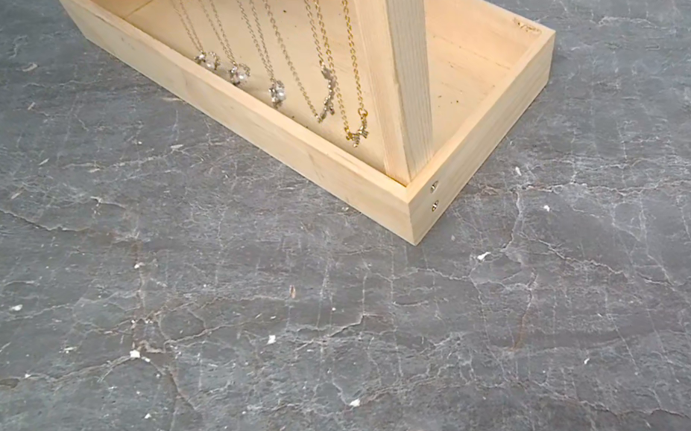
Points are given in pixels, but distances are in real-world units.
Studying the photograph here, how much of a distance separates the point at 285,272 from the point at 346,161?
6.4cm

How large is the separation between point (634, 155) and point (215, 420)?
0.880ft

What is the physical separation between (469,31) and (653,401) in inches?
9.94

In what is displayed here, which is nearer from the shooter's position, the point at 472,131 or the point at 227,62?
the point at 472,131

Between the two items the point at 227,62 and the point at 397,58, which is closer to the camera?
the point at 397,58

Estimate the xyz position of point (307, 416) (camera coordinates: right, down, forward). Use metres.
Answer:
(-0.015, 0.086, 0.235)

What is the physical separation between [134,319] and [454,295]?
16.2 cm

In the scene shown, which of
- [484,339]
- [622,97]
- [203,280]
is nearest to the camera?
[484,339]

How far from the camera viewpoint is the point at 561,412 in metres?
0.209

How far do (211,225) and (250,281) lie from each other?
0.045 m

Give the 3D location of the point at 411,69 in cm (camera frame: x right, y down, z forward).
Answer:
(3.0, -5.9, 22.0)

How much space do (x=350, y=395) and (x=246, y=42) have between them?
0.264m

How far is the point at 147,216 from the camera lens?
323mm

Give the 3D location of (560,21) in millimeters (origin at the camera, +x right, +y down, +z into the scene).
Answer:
(165, -140, 365)

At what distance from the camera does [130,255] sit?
30.9 centimetres

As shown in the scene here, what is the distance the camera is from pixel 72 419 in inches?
10.22

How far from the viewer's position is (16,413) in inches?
10.51

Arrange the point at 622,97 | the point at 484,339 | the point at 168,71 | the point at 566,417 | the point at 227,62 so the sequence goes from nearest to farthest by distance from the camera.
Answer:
the point at 566,417, the point at 484,339, the point at 622,97, the point at 168,71, the point at 227,62

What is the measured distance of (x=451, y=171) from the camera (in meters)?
0.270

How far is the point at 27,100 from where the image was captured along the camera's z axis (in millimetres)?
400

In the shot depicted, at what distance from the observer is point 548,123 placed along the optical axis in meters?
0.308

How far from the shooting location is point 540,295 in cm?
24.3

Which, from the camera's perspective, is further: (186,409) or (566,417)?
(186,409)
